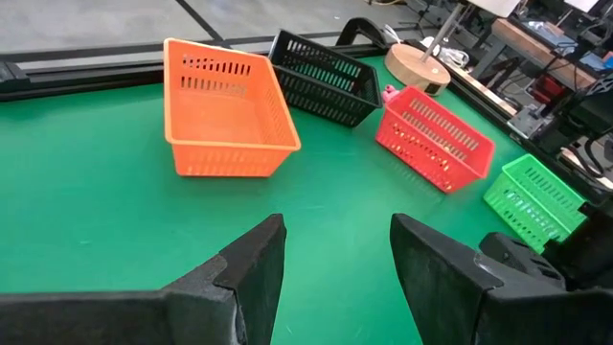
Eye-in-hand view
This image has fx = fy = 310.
Which way should a virtual pan shift the view, left or right, so that the red basket at (442, 133) drifts toward the edge?
1: left 2: right
1: left
Which way should the gripper drift, left or right, to steer clear of the red basket at (442, 133)?
1: left 2: right
1: left
